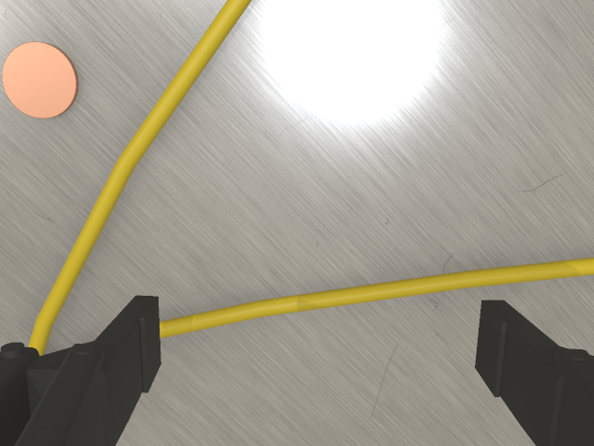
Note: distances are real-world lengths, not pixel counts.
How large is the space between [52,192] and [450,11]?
5.03 inches

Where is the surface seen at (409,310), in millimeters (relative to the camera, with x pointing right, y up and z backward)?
(36, -28, -182)

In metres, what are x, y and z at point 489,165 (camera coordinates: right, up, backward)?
(0.057, 0.017, -0.171)

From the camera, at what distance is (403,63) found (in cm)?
16.4

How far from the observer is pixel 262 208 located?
0.174 metres

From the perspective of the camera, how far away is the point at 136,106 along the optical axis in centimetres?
16.6

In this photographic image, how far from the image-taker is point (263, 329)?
18.4 centimetres

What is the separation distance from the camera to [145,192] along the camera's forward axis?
172mm

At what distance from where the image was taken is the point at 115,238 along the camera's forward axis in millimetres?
176

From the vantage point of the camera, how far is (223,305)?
182mm

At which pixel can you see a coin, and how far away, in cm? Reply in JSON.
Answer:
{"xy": [39, 80], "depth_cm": 16.2}

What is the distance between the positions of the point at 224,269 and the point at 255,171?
0.033 metres

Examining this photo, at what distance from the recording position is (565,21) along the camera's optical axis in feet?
0.529

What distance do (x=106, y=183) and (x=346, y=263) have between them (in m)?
0.076

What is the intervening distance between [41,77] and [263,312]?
94 mm
